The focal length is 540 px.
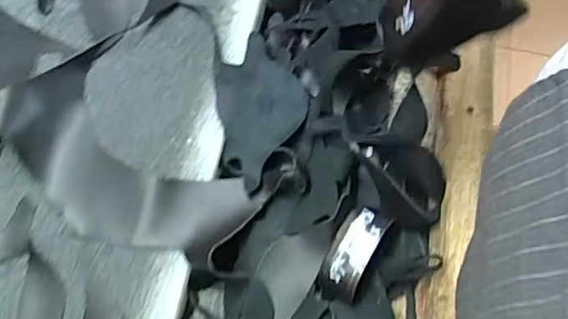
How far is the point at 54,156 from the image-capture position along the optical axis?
0.459m

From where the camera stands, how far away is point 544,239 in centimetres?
25.0

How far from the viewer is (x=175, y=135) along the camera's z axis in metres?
0.483

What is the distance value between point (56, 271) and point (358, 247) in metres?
0.243

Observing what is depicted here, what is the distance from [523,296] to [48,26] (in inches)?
18.65

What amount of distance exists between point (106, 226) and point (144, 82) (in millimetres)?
140

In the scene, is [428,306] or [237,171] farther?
[237,171]

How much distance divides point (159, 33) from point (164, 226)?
0.191 m

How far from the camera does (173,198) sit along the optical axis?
46.0cm

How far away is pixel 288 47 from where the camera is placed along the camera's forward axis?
516 millimetres

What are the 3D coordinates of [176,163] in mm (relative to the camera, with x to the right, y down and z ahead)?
(-95, 3, 471)

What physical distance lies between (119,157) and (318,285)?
0.202m

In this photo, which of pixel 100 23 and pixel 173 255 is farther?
pixel 100 23

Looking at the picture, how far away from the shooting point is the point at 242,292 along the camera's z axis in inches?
17.35

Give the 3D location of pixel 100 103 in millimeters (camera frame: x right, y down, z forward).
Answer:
(-171, -53, 490)

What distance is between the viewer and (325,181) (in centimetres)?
45.5

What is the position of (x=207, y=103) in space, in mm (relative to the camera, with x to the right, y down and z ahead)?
(-72, -53, 495)

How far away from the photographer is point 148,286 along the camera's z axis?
43.6cm

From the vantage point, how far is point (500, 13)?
1.243 feet

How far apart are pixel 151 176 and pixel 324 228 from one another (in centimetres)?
15.4

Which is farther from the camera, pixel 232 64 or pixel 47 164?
pixel 232 64
